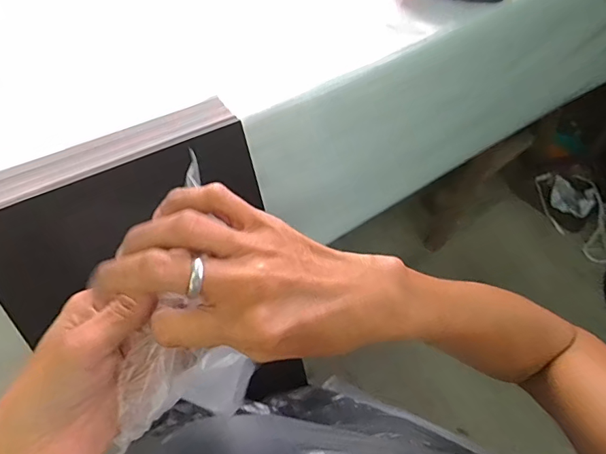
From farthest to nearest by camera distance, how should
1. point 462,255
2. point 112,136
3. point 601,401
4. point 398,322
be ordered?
point 462,255
point 112,136
point 601,401
point 398,322

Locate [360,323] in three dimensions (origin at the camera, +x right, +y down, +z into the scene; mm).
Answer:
(28, 49, 231)

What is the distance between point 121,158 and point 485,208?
129.7 cm

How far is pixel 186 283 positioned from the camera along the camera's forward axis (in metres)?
0.187

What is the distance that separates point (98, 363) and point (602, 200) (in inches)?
65.35

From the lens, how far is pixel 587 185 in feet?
5.014

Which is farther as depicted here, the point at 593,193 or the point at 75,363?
the point at 593,193

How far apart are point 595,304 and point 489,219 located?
36.8 centimetres

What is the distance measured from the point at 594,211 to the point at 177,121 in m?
1.538

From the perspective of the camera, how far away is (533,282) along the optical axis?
1.365 meters

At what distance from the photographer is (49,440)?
21.2cm

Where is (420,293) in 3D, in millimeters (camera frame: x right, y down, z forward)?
(67, 38, 262)

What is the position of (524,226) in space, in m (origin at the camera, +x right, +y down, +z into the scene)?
(0.689, -0.001, 1.448)

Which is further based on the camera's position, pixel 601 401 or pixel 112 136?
pixel 112 136

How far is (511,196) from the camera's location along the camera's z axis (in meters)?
1.495

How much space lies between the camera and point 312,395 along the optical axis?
1.782 ft

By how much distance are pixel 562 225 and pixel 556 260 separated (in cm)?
14.8

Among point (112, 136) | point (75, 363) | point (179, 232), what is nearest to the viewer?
point (179, 232)

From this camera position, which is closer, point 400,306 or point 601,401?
point 400,306

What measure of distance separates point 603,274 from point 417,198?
57.8 cm

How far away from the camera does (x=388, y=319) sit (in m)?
0.242

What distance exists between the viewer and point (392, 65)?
567mm

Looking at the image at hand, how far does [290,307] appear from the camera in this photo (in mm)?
205
